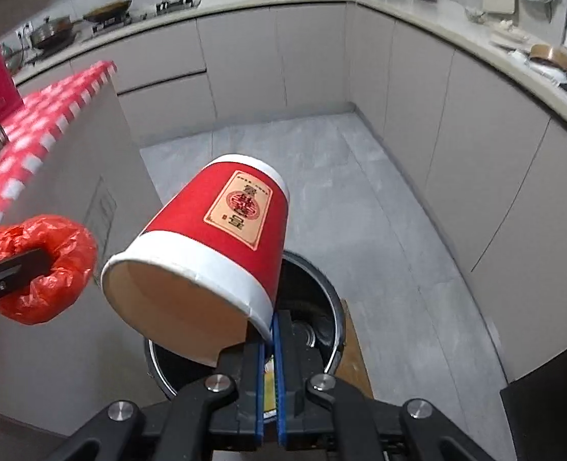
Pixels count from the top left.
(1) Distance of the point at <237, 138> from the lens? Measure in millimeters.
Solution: 1837 millimeters
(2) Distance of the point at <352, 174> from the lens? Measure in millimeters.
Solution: 1550 millimeters
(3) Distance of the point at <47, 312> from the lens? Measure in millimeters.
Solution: 131 millimeters
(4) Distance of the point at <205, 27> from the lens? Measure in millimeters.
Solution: 1387 millimeters
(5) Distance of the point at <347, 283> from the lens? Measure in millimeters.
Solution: 1143 millimeters
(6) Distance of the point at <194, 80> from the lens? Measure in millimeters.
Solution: 1624 millimeters
